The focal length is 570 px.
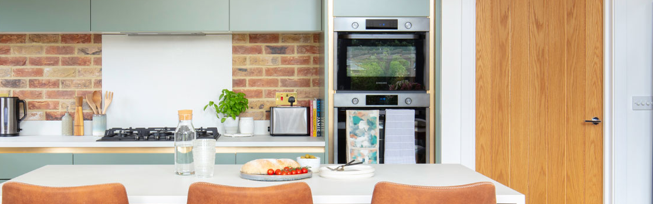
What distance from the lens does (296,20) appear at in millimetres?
3501

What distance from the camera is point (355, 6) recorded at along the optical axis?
332 cm

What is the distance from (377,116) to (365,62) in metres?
0.33

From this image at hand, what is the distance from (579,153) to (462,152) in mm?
685

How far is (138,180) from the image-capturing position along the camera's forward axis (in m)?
2.05

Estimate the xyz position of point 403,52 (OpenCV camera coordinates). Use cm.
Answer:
(44, -29, 334)

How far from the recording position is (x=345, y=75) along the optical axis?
10.9 feet

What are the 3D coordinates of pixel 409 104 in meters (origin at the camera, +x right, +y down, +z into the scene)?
(0.47, 0.01, 3.33)

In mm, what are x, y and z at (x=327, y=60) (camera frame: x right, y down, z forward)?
(2, -241, 3332)

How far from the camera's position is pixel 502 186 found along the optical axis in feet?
6.86

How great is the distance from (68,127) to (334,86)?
1804mm

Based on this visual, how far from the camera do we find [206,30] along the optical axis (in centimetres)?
352

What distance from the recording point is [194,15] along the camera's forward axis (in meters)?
3.48

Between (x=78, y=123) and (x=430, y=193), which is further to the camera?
(x=78, y=123)

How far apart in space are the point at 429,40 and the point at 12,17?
2532mm

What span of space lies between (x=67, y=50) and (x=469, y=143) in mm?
2698

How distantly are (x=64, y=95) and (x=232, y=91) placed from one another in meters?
1.15

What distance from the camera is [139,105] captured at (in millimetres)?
3863

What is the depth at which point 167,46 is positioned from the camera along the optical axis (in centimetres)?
386

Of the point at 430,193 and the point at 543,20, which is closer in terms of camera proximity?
the point at 430,193

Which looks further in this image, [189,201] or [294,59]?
[294,59]
